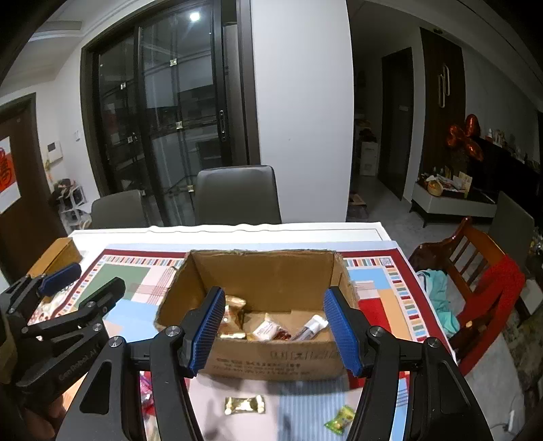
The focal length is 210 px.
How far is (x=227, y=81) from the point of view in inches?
43.03

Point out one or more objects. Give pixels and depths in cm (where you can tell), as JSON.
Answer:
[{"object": "wooden chair", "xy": [475, 261]}, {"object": "open cardboard box", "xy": [271, 363], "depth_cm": 21.4}, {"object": "green snack", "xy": [340, 419]}, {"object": "gold snack", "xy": [244, 404], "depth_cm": 23.3}]

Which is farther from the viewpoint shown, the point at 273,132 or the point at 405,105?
the point at 405,105

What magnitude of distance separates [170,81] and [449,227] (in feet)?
10.223

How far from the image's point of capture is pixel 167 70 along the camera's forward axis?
1014mm

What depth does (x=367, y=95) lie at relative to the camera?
9.362 ft

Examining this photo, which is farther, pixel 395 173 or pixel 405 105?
pixel 395 173

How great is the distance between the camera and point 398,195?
251.9 cm

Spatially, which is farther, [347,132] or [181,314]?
[347,132]

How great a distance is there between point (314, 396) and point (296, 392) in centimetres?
2.8

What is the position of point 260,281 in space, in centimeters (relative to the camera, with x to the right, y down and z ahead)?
(-2.3, 7.7, 33.7)

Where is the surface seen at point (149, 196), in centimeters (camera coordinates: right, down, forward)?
(-113.7, -34.2, 164.2)

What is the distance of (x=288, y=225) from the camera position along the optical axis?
0.658 meters

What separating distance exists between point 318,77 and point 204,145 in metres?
0.913

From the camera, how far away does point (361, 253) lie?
0.523 metres

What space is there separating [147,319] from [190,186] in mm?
1381

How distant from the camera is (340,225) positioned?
0.646m

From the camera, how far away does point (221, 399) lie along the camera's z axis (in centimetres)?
24.0
